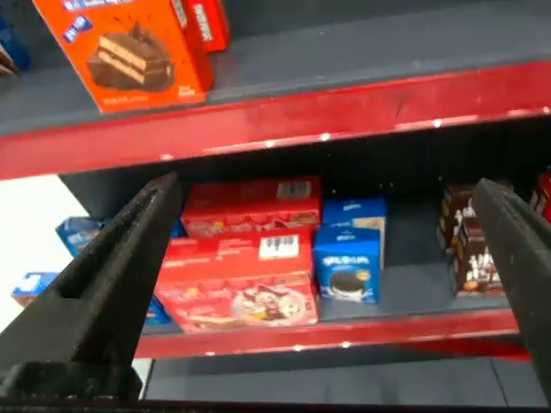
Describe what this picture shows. Two dark gripper fingers frame a grey shelf with red edges that holds colorful snack boxes, including red, blue and brown ones, with an orange box on the shelf above.
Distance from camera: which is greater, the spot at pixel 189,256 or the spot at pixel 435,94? the spot at pixel 189,256
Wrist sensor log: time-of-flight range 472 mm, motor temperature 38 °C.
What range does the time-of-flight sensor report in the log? 472 mm
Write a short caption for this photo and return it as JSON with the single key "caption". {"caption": "A gripper reaching toward packaged snacks on a store-style shelf"}
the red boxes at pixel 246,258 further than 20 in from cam yep
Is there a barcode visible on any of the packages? Yes, a barcode can be seen on a package.
